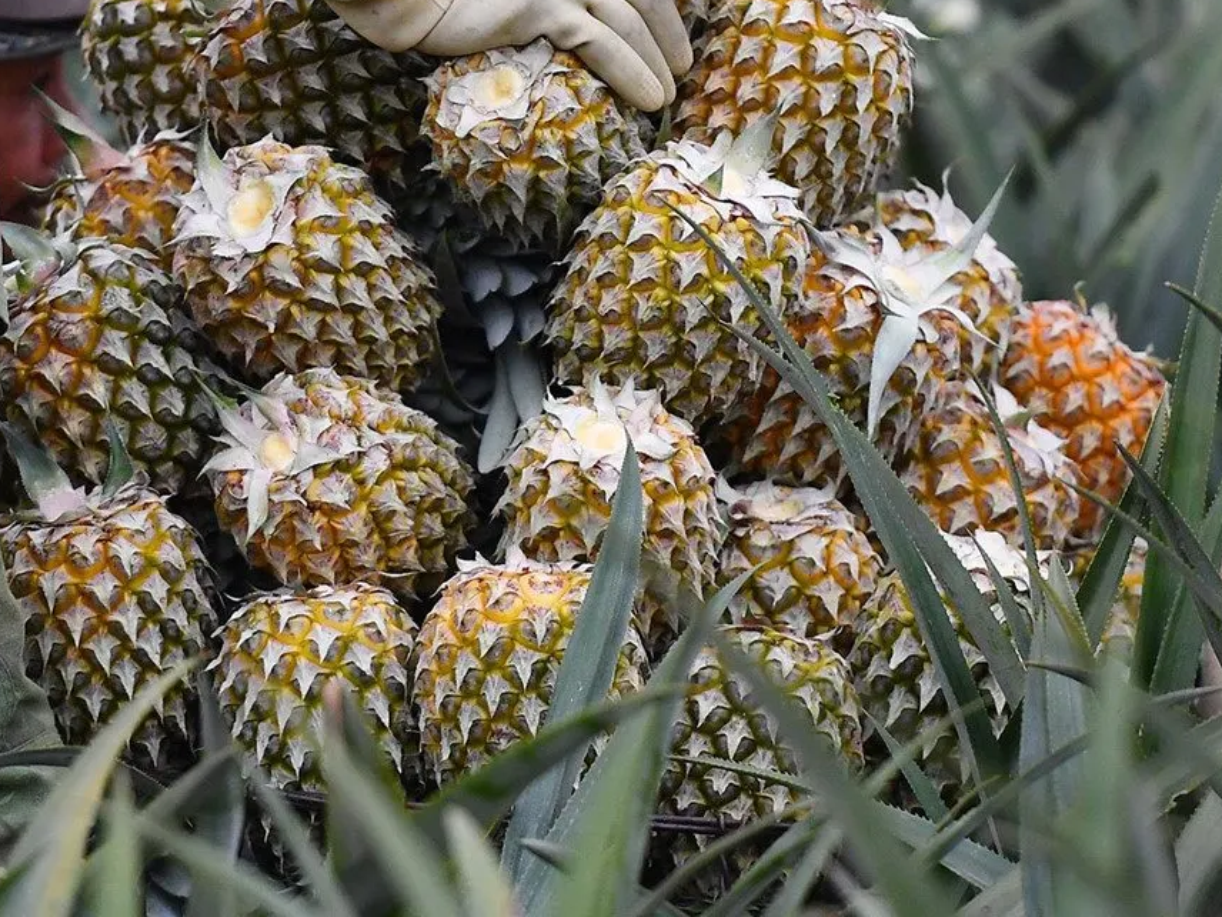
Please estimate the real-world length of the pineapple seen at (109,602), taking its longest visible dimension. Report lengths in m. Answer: 0.14m.
